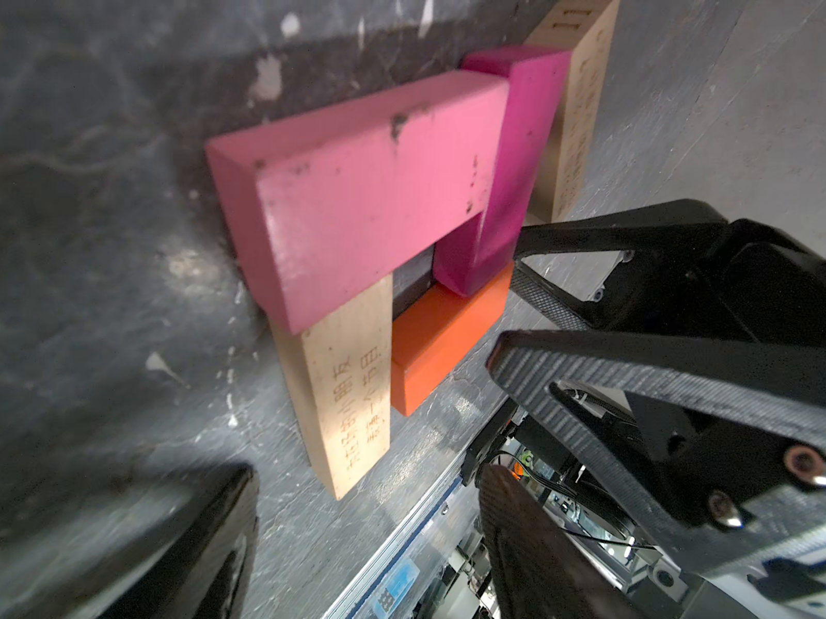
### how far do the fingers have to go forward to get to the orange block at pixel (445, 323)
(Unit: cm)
3.0 centimeters.

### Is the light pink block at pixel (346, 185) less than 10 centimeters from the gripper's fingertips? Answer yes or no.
Yes.

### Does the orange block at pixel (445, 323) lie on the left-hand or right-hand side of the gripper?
Right.

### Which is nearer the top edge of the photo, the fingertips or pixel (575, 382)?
Pixel (575, 382).

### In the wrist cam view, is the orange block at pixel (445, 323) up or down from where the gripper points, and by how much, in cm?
Up 3.3 centimeters.

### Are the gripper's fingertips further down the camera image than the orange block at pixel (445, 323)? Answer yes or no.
Yes.

